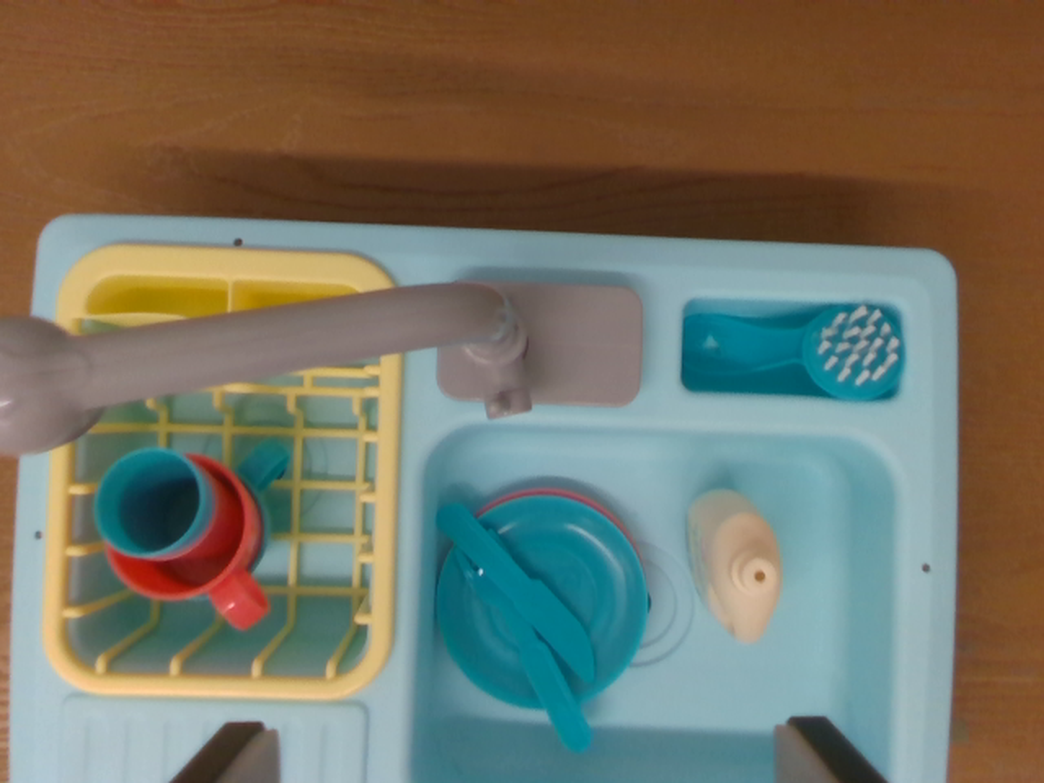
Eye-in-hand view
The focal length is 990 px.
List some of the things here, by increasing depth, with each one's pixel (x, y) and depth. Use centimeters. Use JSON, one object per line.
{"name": "gray toy faucet", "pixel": [56, 384], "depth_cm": 22.8}
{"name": "beige soap bottle", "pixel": [734, 557], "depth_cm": 39.0}
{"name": "red cup", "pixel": [225, 578], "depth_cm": 39.7}
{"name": "teal scrub brush", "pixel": [857, 353], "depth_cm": 41.3}
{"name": "blue toy sink", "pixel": [860, 499], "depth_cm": 45.8}
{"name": "teal toy knife", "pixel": [532, 599], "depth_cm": 46.1}
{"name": "teal plate", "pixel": [570, 545], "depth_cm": 46.8}
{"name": "yellow dish rack", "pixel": [327, 571], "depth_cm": 47.3}

